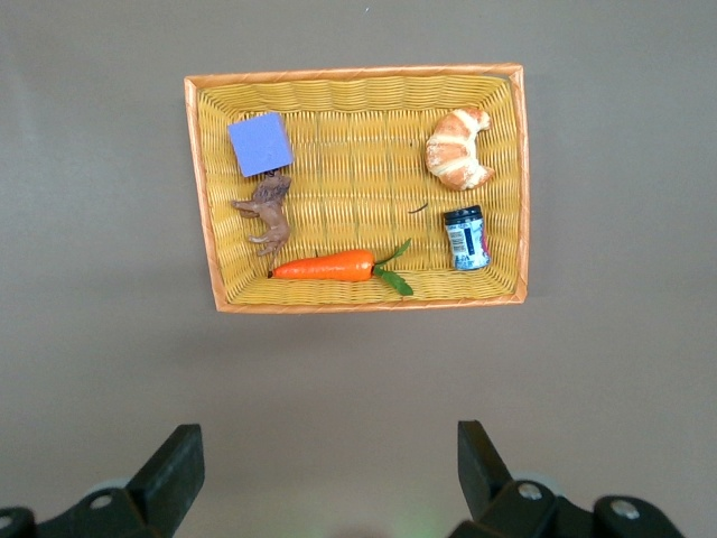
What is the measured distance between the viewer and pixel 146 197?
0.576 meters

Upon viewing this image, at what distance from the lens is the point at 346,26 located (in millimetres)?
543

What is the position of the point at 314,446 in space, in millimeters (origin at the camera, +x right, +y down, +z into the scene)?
(-68, 256, 630)

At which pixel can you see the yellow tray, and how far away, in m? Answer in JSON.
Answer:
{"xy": [207, 181], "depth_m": 0.518}

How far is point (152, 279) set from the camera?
593 mm

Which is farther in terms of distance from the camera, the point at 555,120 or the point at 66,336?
the point at 66,336

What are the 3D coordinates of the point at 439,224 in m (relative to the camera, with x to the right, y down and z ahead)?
(0.106, -0.062, 0.584)

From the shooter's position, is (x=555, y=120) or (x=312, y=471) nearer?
(x=555, y=120)

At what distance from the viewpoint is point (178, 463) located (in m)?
0.128

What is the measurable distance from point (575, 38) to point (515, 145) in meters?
0.171

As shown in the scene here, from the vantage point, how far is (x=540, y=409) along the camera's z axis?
624 millimetres

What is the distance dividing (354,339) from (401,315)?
0.073m

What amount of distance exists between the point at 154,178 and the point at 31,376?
13.29 inches

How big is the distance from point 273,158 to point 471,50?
0.943ft

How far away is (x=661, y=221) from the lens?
0.581m

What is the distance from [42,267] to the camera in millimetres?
590

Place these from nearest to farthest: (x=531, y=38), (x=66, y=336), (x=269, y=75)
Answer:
(x=269, y=75) < (x=531, y=38) < (x=66, y=336)

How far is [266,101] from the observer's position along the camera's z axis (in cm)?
52.4
